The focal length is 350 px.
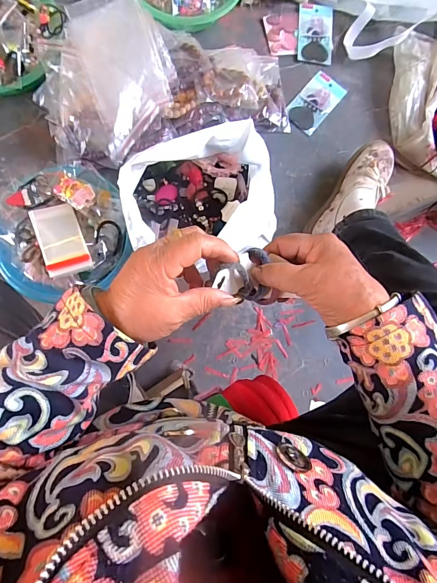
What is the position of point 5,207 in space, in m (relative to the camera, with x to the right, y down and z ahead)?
(-0.342, -0.136, 0.562)

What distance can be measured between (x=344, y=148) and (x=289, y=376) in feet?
1.723

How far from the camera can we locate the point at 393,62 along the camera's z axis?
759 mm

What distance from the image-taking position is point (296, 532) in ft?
0.501

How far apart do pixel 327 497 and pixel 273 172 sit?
2.083 feet

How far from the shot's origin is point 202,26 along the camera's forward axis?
71.8 centimetres

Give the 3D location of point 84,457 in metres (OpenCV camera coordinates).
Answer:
(-0.085, 0.106, 0.224)

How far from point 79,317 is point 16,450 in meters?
0.105

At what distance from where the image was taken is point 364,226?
22.31 inches

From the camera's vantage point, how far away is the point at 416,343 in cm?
26.6

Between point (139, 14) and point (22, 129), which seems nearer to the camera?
point (139, 14)

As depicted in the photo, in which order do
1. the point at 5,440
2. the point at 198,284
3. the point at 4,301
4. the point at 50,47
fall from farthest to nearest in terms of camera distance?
the point at 50,47
the point at 4,301
the point at 198,284
the point at 5,440

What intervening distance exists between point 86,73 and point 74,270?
330 mm

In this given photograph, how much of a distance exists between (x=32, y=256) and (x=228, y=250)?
16.46 inches

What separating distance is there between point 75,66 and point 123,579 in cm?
69.5

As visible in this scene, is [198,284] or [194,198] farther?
[194,198]

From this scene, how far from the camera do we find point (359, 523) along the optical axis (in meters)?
0.204

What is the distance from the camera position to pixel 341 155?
73.6 centimetres

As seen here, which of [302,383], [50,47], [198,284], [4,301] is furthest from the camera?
[302,383]

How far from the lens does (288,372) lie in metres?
0.843

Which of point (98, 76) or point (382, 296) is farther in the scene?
point (98, 76)

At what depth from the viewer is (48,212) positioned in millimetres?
565

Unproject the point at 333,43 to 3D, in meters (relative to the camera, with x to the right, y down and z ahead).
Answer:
(0.252, -0.545, 0.769)
